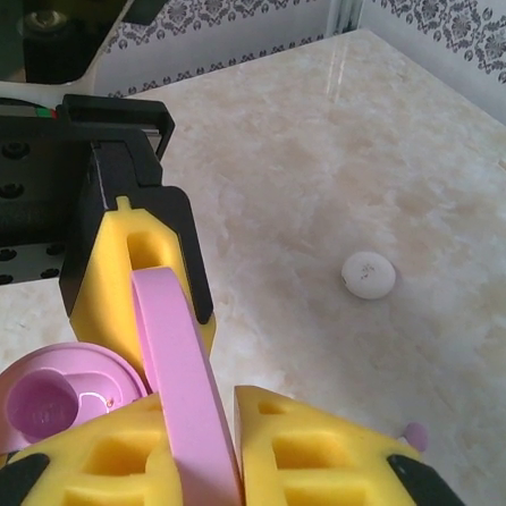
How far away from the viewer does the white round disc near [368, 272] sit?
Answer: 16.5 inches
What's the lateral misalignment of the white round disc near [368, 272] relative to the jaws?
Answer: right: 5.6 inches
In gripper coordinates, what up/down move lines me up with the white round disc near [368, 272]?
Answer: down: 5.5 inches
